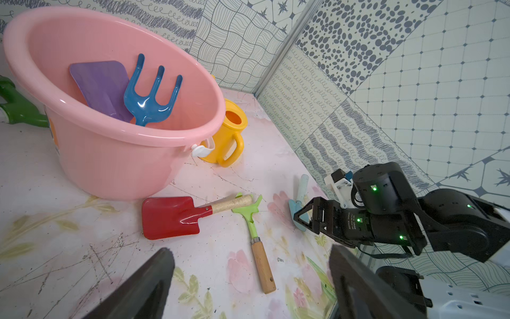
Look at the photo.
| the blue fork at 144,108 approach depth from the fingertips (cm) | 22.9 |
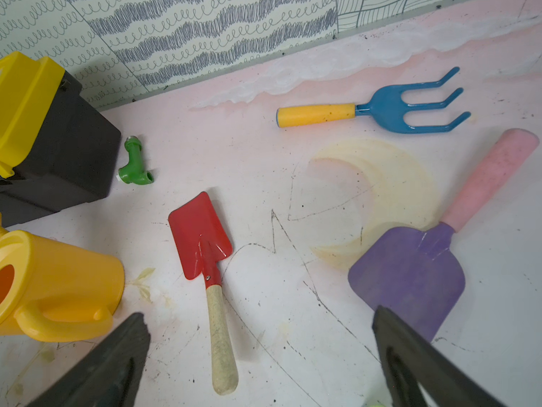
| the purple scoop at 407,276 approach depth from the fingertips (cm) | 10.0 |
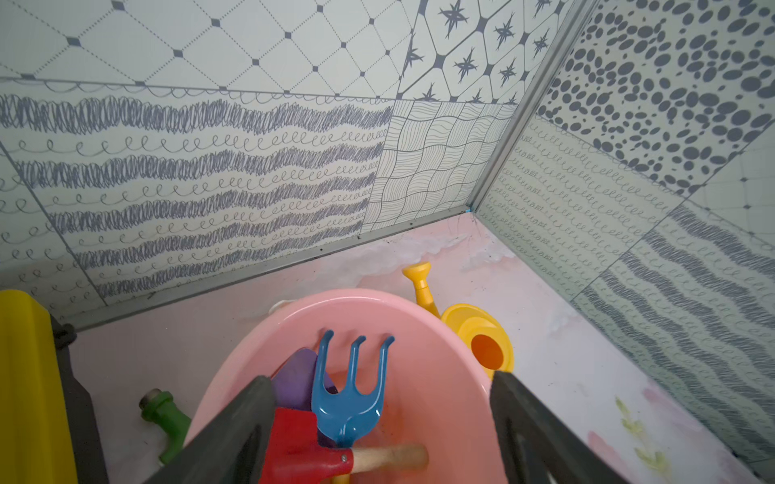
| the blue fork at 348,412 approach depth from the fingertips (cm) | 9.4 |
